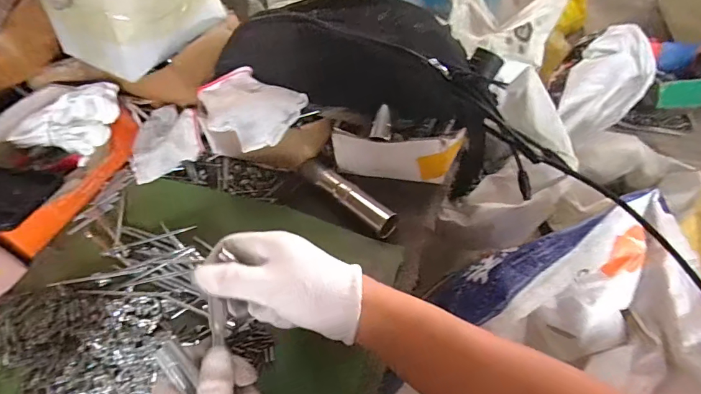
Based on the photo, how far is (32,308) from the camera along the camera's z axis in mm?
385

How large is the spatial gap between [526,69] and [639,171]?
410 mm

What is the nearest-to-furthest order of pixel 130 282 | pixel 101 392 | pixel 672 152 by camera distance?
pixel 101 392
pixel 130 282
pixel 672 152

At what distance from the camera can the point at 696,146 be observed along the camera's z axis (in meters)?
1.00

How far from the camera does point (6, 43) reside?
0.45m

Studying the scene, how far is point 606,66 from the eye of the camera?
83.6cm

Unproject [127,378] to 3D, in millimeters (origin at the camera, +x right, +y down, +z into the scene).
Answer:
(-185, 150, 344)

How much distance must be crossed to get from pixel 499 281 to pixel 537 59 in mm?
474

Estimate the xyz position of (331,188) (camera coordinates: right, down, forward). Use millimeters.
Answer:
(-20, -9, 443)

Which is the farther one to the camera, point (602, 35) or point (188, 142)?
point (602, 35)

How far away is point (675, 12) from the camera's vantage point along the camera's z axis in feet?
3.65

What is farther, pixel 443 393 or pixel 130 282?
pixel 130 282

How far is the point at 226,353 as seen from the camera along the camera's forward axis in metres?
0.28

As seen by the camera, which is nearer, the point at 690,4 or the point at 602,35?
the point at 602,35

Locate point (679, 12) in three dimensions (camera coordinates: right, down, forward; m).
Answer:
(0.866, -0.487, 1.095)

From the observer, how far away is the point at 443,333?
0.29 m

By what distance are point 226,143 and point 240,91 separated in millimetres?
77

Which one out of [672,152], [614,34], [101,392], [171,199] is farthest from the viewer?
[672,152]

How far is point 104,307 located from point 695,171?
1.15 meters

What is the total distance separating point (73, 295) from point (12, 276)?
76mm

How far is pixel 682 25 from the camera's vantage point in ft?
3.63

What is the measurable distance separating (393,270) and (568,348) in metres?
0.27

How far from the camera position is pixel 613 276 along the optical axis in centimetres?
46.5
